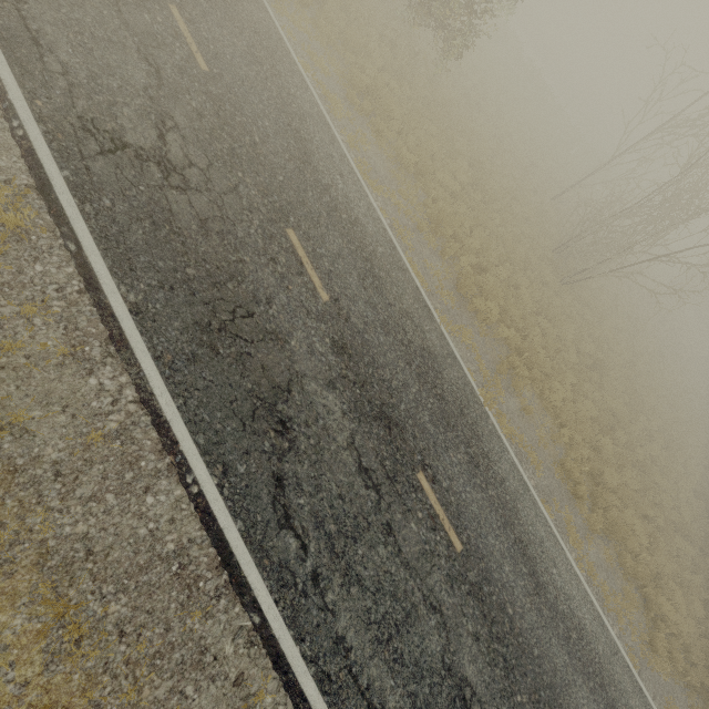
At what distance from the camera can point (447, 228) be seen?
40.2ft

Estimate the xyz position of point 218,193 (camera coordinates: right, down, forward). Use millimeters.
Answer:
(-2635, -3130, 6883)

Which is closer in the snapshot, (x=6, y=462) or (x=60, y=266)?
(x=6, y=462)

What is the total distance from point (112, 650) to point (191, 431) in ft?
8.30

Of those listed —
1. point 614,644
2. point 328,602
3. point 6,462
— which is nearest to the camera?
point 6,462

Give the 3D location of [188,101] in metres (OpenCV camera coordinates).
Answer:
(-3.40, -5.19, 7.27)

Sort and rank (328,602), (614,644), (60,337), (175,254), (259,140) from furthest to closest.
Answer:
(614,644) > (259,140) > (175,254) > (328,602) > (60,337)

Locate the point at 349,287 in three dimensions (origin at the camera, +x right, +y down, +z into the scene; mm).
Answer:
(-114, -1539, 8141)

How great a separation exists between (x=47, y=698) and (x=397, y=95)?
18.4 meters

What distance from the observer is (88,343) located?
4910 mm

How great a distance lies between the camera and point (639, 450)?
50.4 ft

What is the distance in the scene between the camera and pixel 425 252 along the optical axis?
11344 mm

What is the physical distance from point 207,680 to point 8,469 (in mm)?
3481

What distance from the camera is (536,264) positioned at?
56.0ft

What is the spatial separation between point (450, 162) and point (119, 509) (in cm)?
1622

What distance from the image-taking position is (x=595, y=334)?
17.8m

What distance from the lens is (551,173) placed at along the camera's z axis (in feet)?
79.2

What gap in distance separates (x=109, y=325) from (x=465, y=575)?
7783 mm

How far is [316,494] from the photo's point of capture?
19.3ft

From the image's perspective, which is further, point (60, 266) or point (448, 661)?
point (448, 661)

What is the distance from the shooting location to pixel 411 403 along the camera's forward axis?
26.2 ft

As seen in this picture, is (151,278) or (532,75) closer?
(151,278)

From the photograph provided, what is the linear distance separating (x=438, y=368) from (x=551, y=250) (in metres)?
12.9
